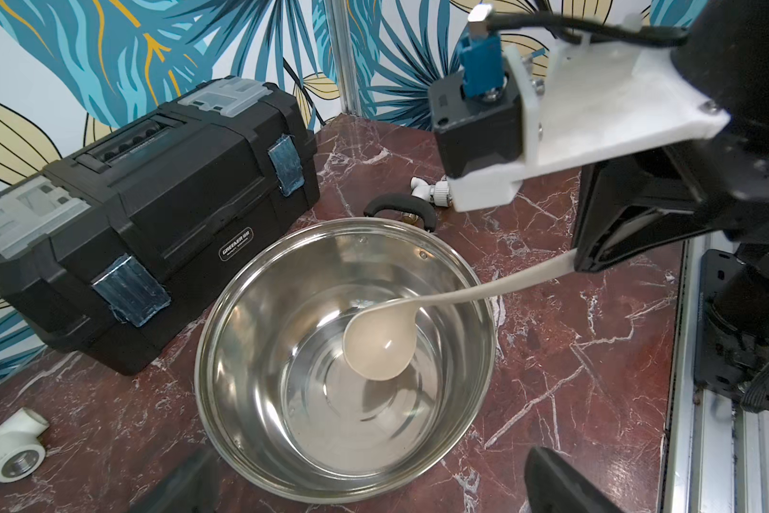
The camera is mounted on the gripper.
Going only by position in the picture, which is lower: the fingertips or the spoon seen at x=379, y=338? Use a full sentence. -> In the picture, the fingertips appear lower than the spoon seen at x=379, y=338.
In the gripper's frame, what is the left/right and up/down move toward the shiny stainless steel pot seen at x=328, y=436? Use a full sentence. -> The alignment correction needed for the shiny stainless steel pot seen at x=328, y=436 in the tool frame is 4.5 cm to the left and 20.6 cm down.
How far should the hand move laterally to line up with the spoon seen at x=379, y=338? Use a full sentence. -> To line the gripper up with the spoon seen at x=379, y=338, it needs to move 0.9 cm to the right.
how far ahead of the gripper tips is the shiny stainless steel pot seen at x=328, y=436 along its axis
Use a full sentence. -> Measured along the approach axis, the fingertips are short of the shiny stainless steel pot seen at x=328, y=436 by 17.1 cm.
